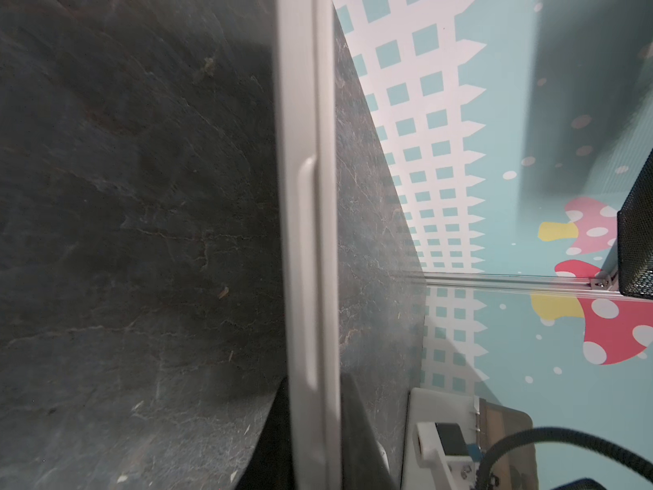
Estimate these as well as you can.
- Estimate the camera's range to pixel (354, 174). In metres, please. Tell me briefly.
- Pixel (354, 174) has a depth from the camera of 0.365 m.
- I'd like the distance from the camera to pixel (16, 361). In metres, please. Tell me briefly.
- Measured from the camera, pixel (16, 361) is 0.093 m away.
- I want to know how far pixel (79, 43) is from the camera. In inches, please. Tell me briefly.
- The distance between the lens and pixel (79, 43) is 4.2 in.
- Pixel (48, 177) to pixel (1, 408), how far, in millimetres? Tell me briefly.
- The distance from pixel (48, 177) to pixel (1, 408) is 76 mm.
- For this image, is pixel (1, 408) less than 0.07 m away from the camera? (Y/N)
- N
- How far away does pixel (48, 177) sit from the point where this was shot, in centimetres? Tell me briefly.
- From the lens, pixel (48, 177) is about 9.9 cm away.
